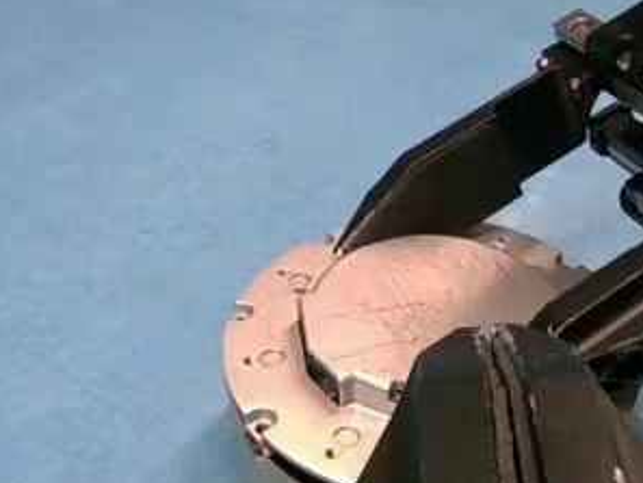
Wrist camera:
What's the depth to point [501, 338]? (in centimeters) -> 9.2 centimeters.
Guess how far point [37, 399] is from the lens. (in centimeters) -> 24.2 centimeters.
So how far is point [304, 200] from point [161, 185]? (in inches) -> 2.0 inches.
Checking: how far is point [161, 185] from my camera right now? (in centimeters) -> 30.9 centimeters.
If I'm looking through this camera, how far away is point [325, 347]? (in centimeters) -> 17.5 centimeters.
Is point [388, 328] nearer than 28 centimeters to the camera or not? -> Yes.
